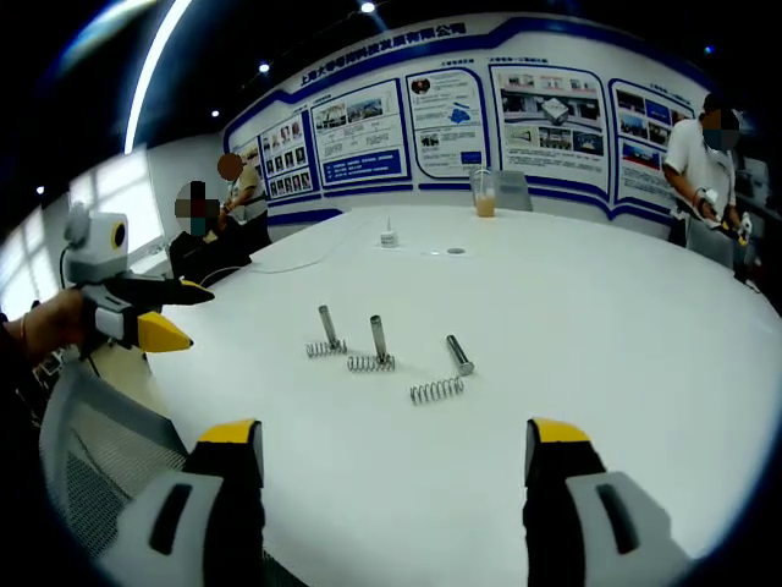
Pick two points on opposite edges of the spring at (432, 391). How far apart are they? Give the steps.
True size ~ 5.4 cm
Opposite edges: (410, 397), (464, 384)
Apparent size = sqrt((464 - 410)**2 + (397 - 384)**2) = 56 px
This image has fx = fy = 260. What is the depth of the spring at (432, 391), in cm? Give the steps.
Depth = focal length * true size / apparent size = 260 * 5.4 / 56 = 25.1 cm
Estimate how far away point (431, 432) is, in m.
0.202
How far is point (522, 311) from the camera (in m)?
0.341
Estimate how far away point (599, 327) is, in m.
0.279
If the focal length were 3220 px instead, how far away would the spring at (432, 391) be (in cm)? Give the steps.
Depth = focal length * true size / apparent size = 3220 * 5.4 / 56 = 310.5 cm
